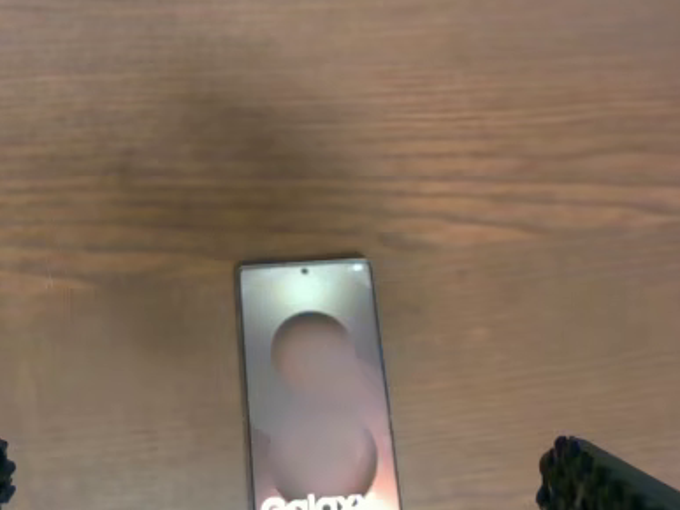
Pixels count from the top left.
Camera-to-point at [160, 252] range? I need it in millimetres. -> 320
At what distance from the camera does the point at [361, 50] appear? I need it in millimetres. -> 390
Give me the range from the camera to the point at [176, 287]. I need it in millimetres. -> 316
Q: distance between the point at [659, 111] and the point at [499, 500]? I need it in millimetres. -> 286
Checking: how far is the point at [499, 500] from my camera right now? I need it in millimetres. -> 315
Distance of the point at [176, 287] relative to the point at [41, 370]? I need it in millimetres. -> 84
What's the camera's distance to the point at [41, 370]? I need it in millimetres. -> 287
Now determine: the point at [659, 111] or the point at [248, 240], which is farther from the camera? -> point at [659, 111]
